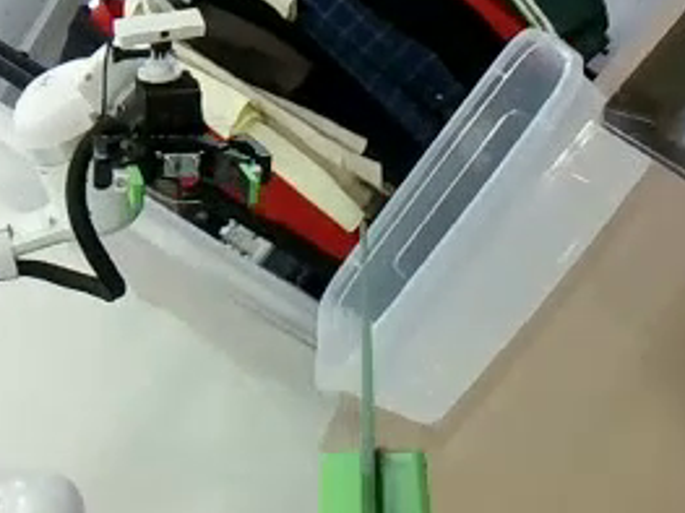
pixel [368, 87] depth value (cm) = 185.2
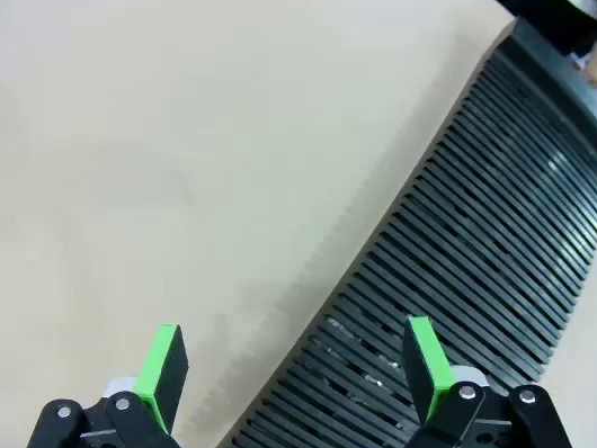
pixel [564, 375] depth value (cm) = 24.1
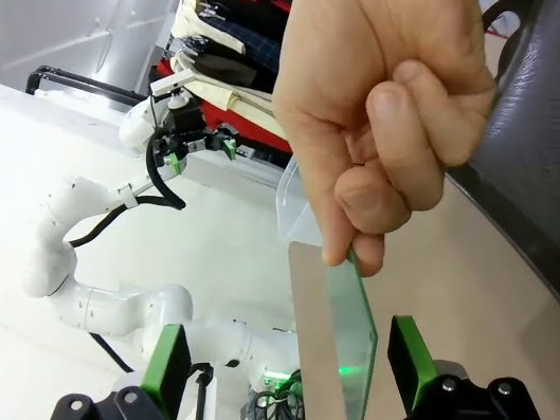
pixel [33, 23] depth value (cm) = 199.2
